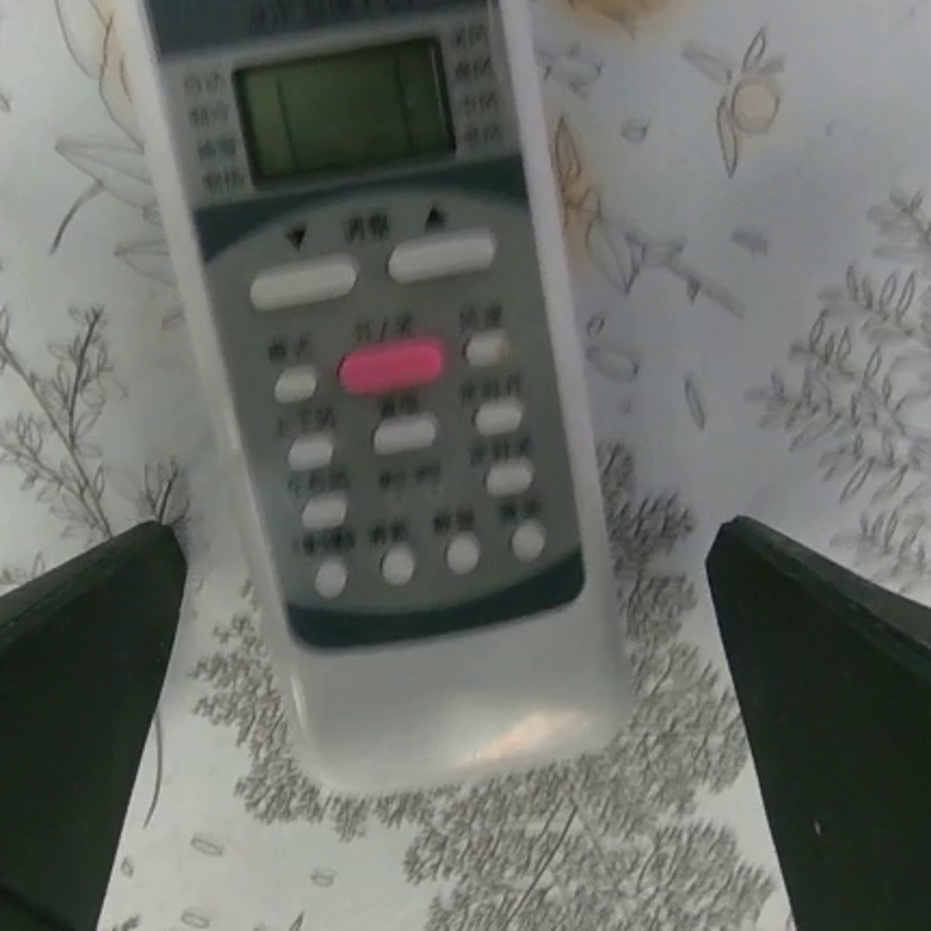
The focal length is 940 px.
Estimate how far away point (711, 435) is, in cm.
15.2
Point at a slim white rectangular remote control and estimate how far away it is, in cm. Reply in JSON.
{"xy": [322, 35], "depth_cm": 12.0}
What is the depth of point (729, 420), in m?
0.152
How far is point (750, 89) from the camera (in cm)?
14.0
